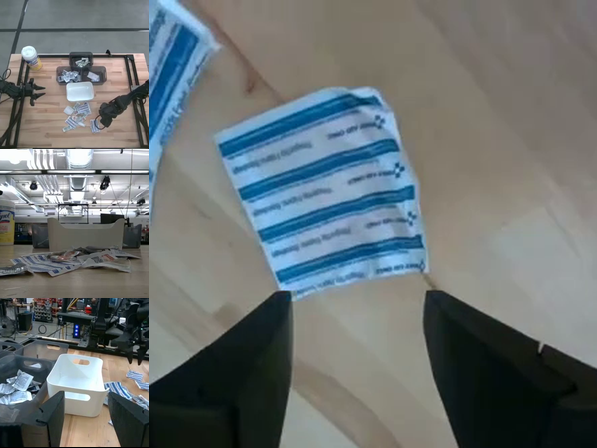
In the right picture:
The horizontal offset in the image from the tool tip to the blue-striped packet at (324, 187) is 1.1 centimetres to the left.
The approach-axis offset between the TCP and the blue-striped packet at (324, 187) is 4.4 centimetres.
